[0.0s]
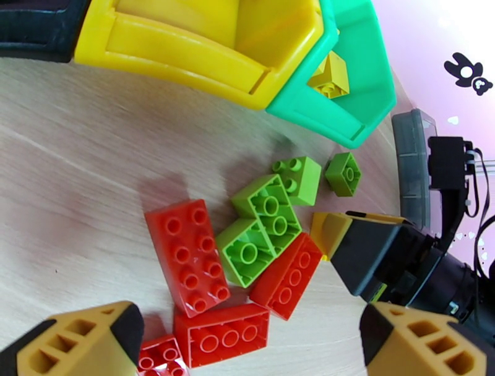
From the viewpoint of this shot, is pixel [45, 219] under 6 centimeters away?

no

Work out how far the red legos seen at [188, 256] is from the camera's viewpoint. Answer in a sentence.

The depth of the red legos seen at [188, 256] is 13.1 centimeters.

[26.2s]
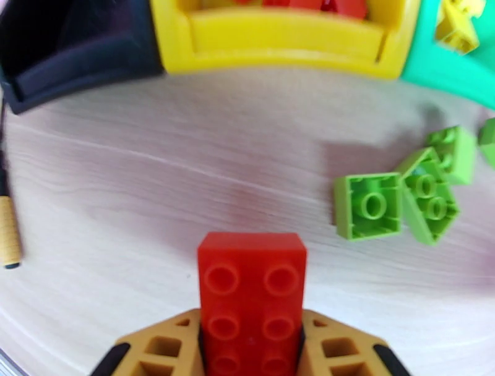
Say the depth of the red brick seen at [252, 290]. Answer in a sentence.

From the viewpoint of this photo, the red brick seen at [252, 290] is 6.9 centimeters away.

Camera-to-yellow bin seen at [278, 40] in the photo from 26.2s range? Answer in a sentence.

Judging by eye, the yellow bin seen at [278, 40] in the photo from 26.2s is 10.0 centimeters from the camera.

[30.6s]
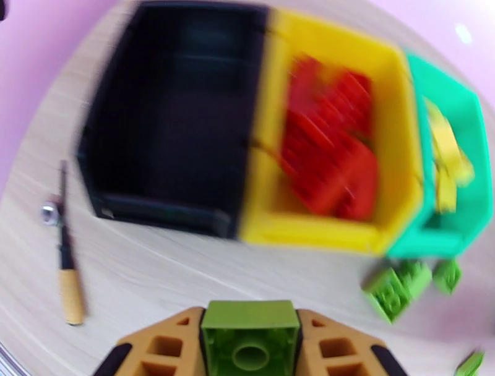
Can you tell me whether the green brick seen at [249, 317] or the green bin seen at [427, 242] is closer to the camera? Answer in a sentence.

Weighing the green brick seen at [249, 317] against the green bin seen at [427, 242] for camera distance, the nearer is the green brick.

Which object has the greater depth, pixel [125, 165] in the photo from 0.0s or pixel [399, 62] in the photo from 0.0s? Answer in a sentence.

Comparing how far pixel [125, 165] in the photo from 0.0s and pixel [399, 62] in the photo from 0.0s are from the camera, the farther is pixel [399, 62] in the photo from 0.0s.

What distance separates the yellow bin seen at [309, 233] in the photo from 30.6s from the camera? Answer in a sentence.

The depth of the yellow bin seen at [309, 233] in the photo from 30.6s is 18.2 centimeters.

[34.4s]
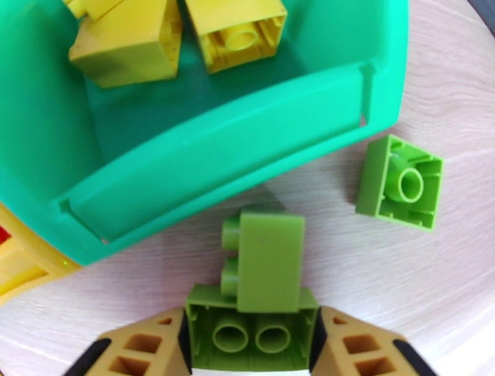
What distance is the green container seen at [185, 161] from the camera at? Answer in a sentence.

Judging by eye, the green container seen at [185, 161] is 6.3 centimeters from the camera.

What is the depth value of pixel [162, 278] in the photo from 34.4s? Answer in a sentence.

Judging by eye, pixel [162, 278] in the photo from 34.4s is 10.5 centimeters from the camera.

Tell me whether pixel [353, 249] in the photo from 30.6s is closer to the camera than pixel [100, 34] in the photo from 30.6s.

yes

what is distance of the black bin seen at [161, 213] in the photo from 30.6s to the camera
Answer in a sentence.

The z-distance from the camera to the black bin seen at [161, 213] in the photo from 30.6s is 17.5 centimeters.

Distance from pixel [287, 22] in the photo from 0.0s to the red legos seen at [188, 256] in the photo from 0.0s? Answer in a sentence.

Between the red legos seen at [188, 256] in the photo from 0.0s and pixel [287, 22] in the photo from 0.0s, the distance is 15.1 centimeters.

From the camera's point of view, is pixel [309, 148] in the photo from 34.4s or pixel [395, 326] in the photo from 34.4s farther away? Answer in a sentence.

Seen from the camera, of pixel [395, 326] in the photo from 34.4s and pixel [309, 148] in the photo from 34.4s the further one is pixel [395, 326] in the photo from 34.4s.

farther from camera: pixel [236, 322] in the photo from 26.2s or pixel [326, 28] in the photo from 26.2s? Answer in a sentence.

For pixel [236, 322] in the photo from 26.2s versus pixel [326, 28] in the photo from 26.2s, the deeper object is pixel [326, 28] in the photo from 26.2s.

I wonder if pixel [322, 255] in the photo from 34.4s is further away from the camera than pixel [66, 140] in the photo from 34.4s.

yes

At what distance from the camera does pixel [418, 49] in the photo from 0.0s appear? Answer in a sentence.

The distance between the camera and pixel [418, 49] in the photo from 0.0s comes out to 36.3 centimeters.

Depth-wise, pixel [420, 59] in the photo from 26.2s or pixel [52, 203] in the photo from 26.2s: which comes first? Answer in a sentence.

Between pixel [420, 59] in the photo from 26.2s and pixel [52, 203] in the photo from 26.2s, the one that comes first in depth is pixel [420, 59] in the photo from 26.2s.

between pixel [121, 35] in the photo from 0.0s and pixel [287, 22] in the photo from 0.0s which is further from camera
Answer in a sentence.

Of pixel [121, 35] in the photo from 0.0s and pixel [287, 22] in the photo from 0.0s, the one sitting further away is pixel [287, 22] in the photo from 0.0s.

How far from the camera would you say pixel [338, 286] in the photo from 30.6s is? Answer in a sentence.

The distance from the camera to pixel [338, 286] in the photo from 30.6s is 22.0 centimeters.

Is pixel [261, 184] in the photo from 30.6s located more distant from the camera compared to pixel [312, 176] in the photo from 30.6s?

no

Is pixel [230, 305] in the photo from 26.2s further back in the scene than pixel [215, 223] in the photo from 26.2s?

no

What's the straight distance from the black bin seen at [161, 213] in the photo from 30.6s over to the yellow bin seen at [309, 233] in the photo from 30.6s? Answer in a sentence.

The distance from the black bin seen at [161, 213] in the photo from 30.6s to the yellow bin seen at [309, 233] in the photo from 30.6s is 10.6 centimeters.

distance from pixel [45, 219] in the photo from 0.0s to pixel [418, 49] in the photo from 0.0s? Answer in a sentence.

The distance of pixel [45, 219] in the photo from 0.0s from pixel [418, 49] in the photo from 0.0s is about 59.2 centimeters.

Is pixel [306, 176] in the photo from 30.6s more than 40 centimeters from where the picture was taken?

no

